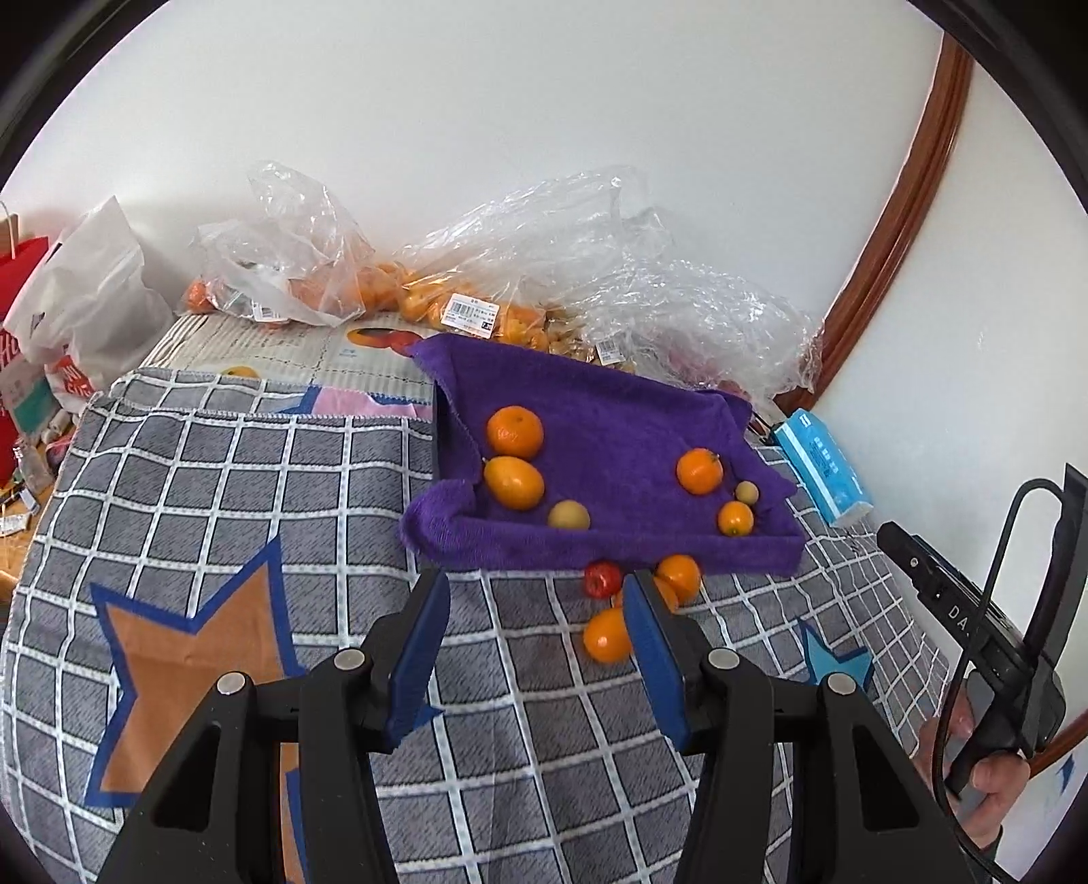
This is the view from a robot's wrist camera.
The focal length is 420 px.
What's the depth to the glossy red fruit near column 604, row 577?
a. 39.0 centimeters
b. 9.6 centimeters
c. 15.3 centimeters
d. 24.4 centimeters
d. 24.4 centimeters
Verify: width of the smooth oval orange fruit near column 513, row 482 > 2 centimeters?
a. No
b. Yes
b. Yes
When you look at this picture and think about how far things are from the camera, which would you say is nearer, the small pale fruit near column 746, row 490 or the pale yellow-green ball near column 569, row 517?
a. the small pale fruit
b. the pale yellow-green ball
b. the pale yellow-green ball
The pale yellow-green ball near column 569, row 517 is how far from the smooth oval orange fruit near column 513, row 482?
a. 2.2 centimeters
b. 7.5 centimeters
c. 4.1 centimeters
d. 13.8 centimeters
c. 4.1 centimeters
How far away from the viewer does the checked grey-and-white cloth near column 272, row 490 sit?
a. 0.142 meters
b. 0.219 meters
b. 0.219 meters
